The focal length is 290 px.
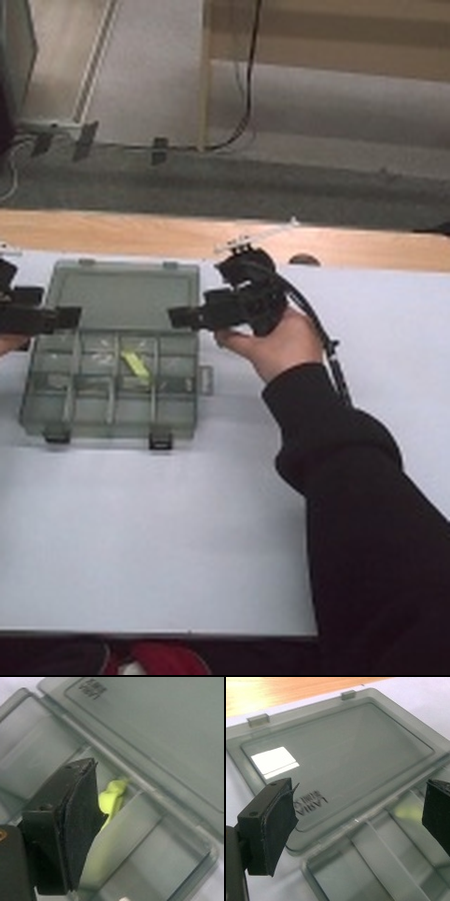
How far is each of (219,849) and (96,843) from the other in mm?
71

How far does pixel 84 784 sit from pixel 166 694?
16.3 centimetres

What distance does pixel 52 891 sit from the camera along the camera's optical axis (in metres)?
0.081

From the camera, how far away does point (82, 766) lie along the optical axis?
0.098 metres

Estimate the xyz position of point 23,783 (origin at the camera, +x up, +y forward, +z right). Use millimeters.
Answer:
(4, 229, -65)

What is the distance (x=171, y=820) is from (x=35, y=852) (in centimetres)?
11.9

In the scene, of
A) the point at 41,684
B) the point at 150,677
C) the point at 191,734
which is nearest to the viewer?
the point at 191,734

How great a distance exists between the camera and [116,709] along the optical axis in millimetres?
244

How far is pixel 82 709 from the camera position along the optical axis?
0.859 feet

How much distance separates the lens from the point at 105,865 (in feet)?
0.572

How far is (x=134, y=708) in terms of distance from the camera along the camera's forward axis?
0.236 m

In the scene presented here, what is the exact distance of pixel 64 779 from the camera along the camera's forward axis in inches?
3.58

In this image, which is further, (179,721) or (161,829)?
(179,721)

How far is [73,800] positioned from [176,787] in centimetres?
11.9

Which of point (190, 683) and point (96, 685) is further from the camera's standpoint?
point (96, 685)

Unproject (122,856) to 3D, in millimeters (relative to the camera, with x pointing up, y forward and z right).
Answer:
(-42, 181, 7)

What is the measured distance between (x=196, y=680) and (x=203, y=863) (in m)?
0.155

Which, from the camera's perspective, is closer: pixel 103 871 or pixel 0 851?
pixel 0 851

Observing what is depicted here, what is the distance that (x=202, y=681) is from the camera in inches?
8.53

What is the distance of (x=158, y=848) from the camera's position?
179mm

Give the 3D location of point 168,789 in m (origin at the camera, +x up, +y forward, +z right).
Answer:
(0.000, 0.191, 0.039)

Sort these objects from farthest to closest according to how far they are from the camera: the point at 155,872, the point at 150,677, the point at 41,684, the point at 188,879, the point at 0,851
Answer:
the point at 41,684 > the point at 150,677 > the point at 155,872 > the point at 188,879 > the point at 0,851

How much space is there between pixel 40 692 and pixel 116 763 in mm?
170
